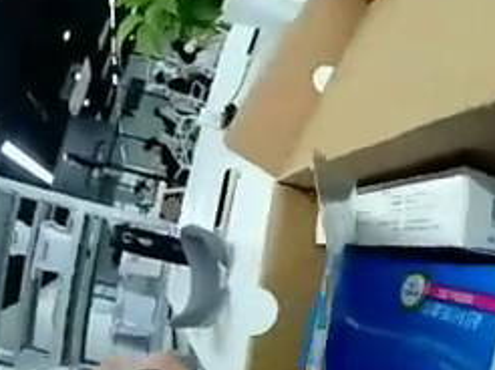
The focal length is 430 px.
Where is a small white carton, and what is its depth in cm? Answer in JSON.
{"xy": [453, 210], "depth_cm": 13.6}
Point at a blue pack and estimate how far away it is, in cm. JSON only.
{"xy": [413, 320], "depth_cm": 15.0}
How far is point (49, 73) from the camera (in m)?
3.699
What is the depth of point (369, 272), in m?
0.192
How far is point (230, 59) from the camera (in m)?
1.344
